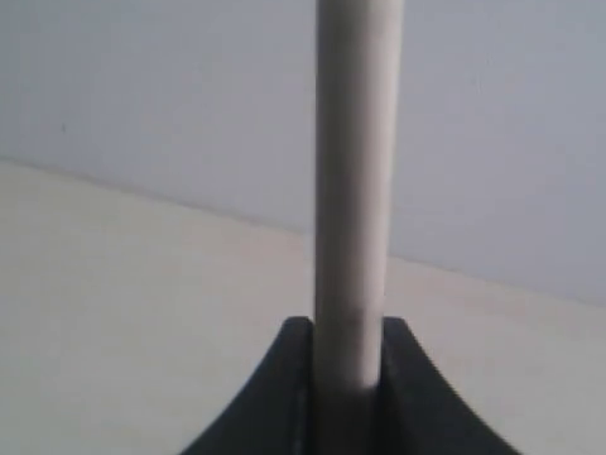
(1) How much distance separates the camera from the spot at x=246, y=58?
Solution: 43.8 centimeters.
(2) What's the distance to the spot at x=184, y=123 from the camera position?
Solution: 48.0 centimeters.
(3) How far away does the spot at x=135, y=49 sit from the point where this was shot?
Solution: 44.2 centimeters.
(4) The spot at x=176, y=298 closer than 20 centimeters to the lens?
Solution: No.
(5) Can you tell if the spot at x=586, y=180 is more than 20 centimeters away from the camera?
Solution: Yes.
